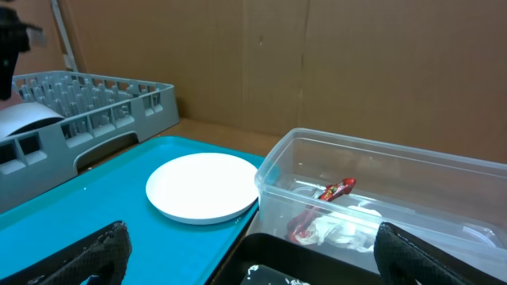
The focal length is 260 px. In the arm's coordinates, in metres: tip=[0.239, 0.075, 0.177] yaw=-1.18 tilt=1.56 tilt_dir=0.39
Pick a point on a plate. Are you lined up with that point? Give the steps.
Plate: pixel (201, 188)
Spot straight below the gripper: below the image
Offset right in the image: about -0.076 m
Offset up in the image: about 0.279 m
Image right, in the arm's axes = (cos(yaw), sin(yaw)) = (cos(-1.18), sin(-1.18)) = (0.381, -0.925)
Image up, in the arm's axes = (-sin(yaw), cos(yaw)) = (0.925, 0.381)
Move = offset right * image right + offset up * image up = -0.076 * (0.381, -0.925) + 0.279 * (0.925, 0.381) = (0.229, 0.177) m
Goal = tip + move = (0.239, 0.075) + (0.229, 0.177) = (0.468, 0.252) m
Distance to move = sqrt(0.229^2 + 0.177^2) = 0.289 m
Lined up (within 0.02 m)? 0.289 >= 0.02, so no
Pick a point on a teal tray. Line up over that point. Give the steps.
Teal tray: pixel (178, 249)
Spot straight below the gripper: below the image
Offset right in the image: about -0.083 m
Offset up in the image: about 0.158 m
Image right, in the arm's axes = (cos(yaw), sin(yaw)) = (cos(-1.18), sin(-1.18)) = (0.381, -0.925)
Image up, in the arm's axes = (-sin(yaw), cos(yaw)) = (0.925, 0.381)
Move = offset right * image right + offset up * image up = -0.083 * (0.381, -0.925) + 0.158 * (0.925, 0.381) = (0.115, 0.137) m
Goal = tip + move = (0.239, 0.075) + (0.115, 0.137) = (0.354, 0.212) m
Distance to move = sqrt(0.115^2 + 0.137^2) = 0.179 m
Lined up before moving (within 0.02 m)? 0.179 >= 0.02, so no
